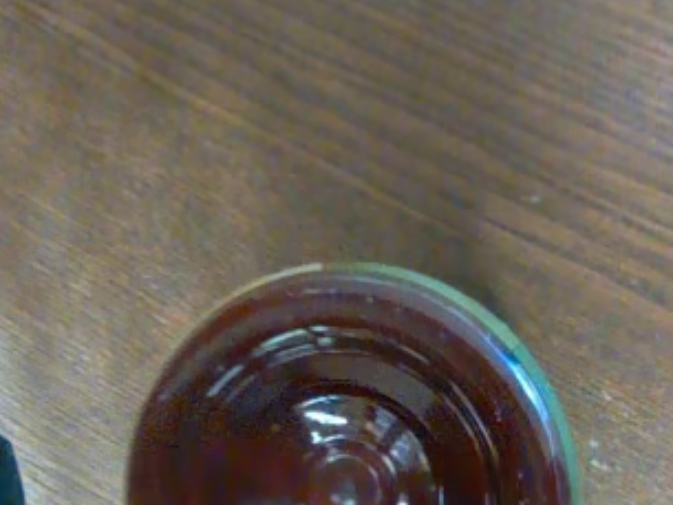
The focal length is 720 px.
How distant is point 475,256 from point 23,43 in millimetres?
148

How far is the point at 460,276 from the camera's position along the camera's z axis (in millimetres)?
180

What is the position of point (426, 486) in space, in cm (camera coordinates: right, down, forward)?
(1.2, 3.1, 9.5)

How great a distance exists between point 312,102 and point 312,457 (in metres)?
0.117

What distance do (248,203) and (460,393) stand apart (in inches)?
4.41

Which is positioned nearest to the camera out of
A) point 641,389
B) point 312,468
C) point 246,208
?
point 312,468

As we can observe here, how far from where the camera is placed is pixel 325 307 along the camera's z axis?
9.9cm

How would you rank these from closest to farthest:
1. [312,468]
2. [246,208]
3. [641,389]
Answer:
[312,468], [641,389], [246,208]

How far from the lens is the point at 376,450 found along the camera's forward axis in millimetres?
96

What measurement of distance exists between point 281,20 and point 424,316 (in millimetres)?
128

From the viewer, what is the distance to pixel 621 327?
17.1 cm

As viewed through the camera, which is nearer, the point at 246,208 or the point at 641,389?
the point at 641,389

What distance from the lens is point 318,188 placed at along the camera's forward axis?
0.625 ft

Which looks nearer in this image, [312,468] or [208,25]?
[312,468]

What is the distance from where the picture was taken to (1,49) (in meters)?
0.217

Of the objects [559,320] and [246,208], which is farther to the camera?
[246,208]

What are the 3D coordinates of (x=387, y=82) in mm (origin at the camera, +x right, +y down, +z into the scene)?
(14, -46, 189)

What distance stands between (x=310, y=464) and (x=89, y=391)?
0.392 ft

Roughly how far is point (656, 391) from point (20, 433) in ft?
0.548

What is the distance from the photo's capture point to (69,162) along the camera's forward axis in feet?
0.681

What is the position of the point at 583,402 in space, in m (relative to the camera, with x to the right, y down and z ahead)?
(0.059, 0.036, 0.171)

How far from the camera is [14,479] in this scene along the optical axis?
99 mm

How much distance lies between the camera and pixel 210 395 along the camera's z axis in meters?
0.102
